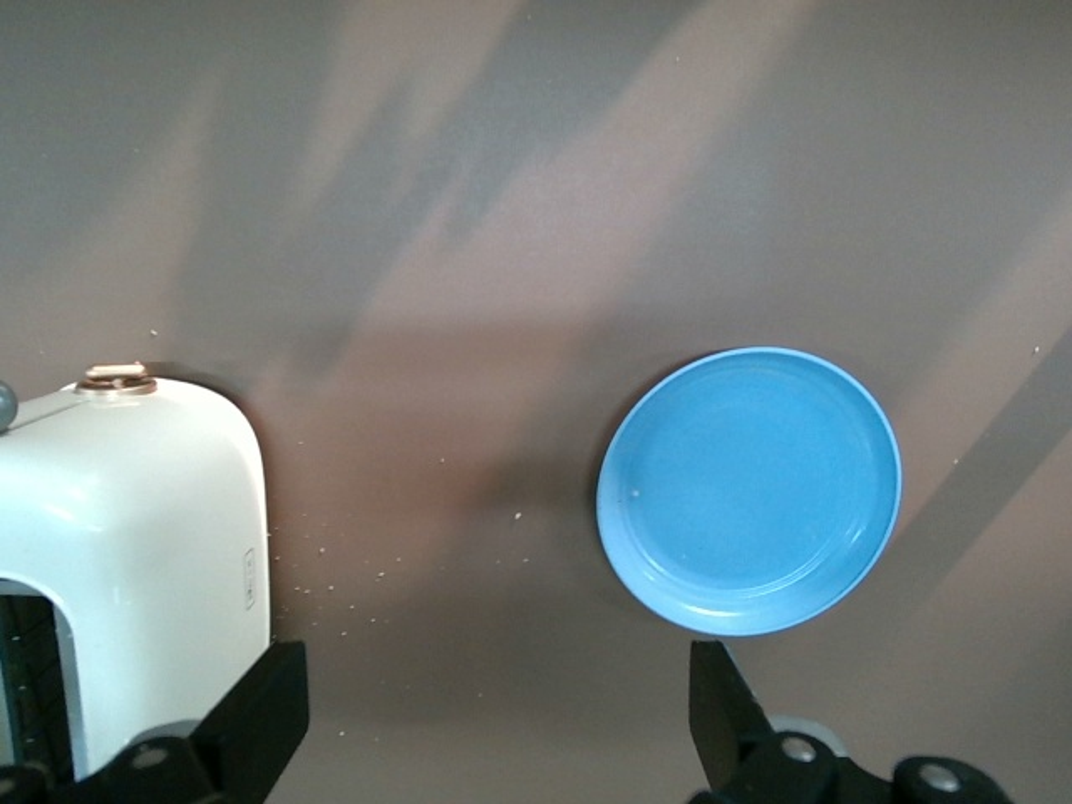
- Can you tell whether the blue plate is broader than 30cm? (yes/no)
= No
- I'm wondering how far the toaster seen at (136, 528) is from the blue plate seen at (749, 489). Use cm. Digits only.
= 35.6
